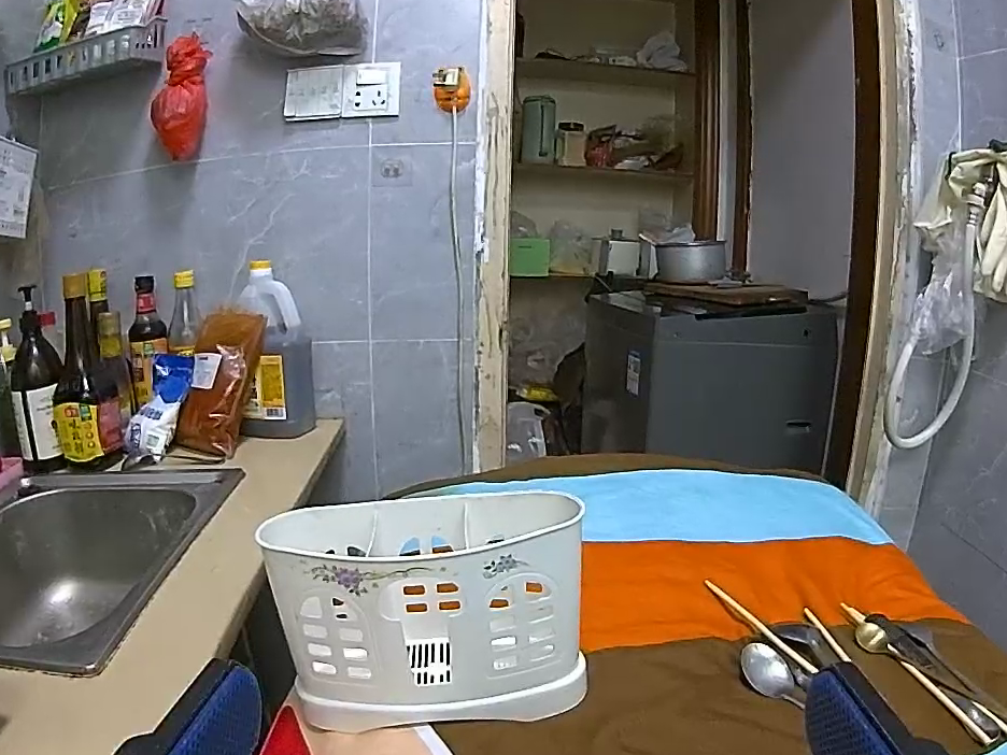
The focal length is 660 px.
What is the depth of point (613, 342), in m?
1.630
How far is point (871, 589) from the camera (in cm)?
54.2
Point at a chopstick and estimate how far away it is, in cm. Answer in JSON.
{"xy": [714, 589], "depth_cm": 53.1}
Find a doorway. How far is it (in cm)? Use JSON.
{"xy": [750, 167], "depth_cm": 191.8}
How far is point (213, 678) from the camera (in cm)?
9.7
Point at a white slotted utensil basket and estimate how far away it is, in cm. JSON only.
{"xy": [427, 609], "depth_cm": 35.2}
